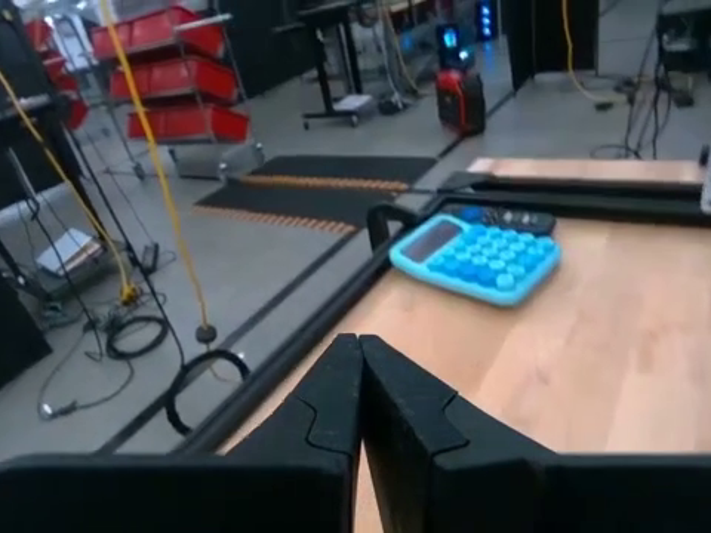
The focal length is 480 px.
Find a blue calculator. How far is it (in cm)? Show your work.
Pixel: (486, 261)
Opposite edges: (398, 243), (545, 276)
Size in the image = sqrt((545 - 398)^2 + (276 - 243)^2) = 151 px
Physical size: about 16.1 cm
Depth = focal length * physical size / size in the image = 480 * 16.1 / 151 = 51.2 cm
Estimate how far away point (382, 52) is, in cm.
480.4
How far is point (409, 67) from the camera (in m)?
4.959
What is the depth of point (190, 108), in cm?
370.4
